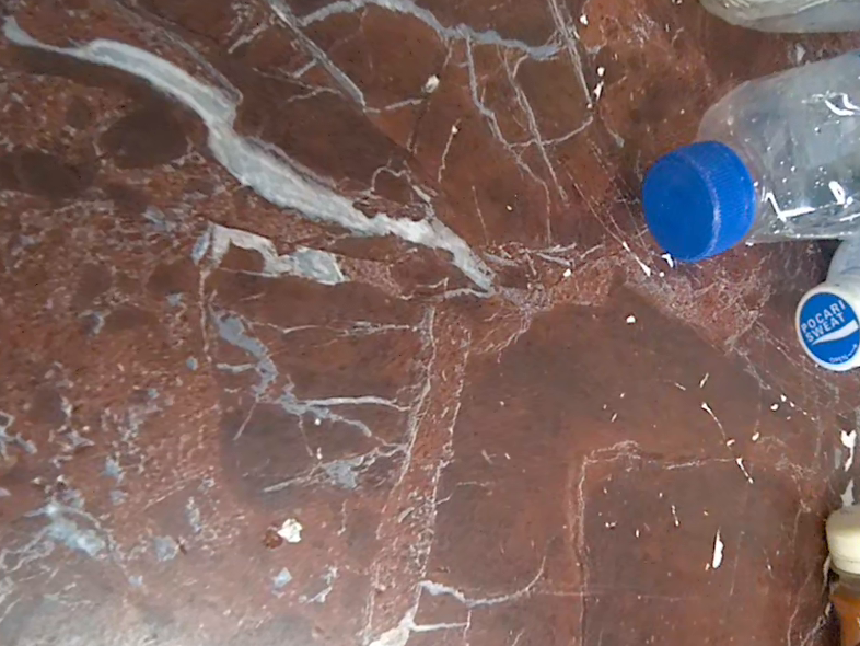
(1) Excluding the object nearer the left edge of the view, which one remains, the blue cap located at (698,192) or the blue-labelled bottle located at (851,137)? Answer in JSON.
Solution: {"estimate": "the blue-labelled bottle"}
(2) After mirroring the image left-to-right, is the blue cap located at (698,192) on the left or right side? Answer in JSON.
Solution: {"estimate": "left"}
